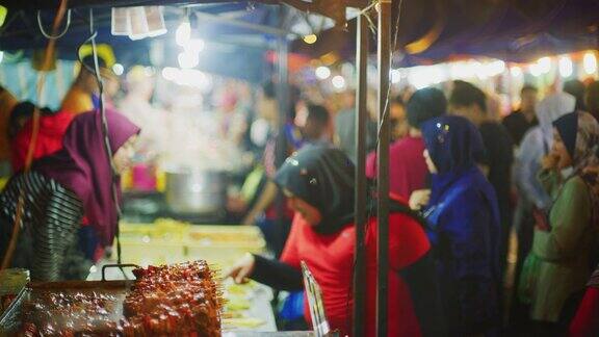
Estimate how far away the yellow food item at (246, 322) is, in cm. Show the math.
Opposite edges: (222, 323), (264, 322)
Physical size ≈ 33.6 cm
Size in the image = √((264 − 222)² + (323 − 322)²) = 42 px
Focal length ≈ 590 px
Depth = focal length × physical size / size in the image = 590 × 33.6 / 42 = 472.0 cm
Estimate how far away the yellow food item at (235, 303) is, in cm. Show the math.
Opposite edges: (225, 302), (250, 306)
Physical size ≈ 22.7 cm
Size in the image = √((250 − 225)² + (306 − 302)²) = 25 px
Depth = focal length × physical size / size in the image = 590 × 22.7 / 25 = 535.7 cm
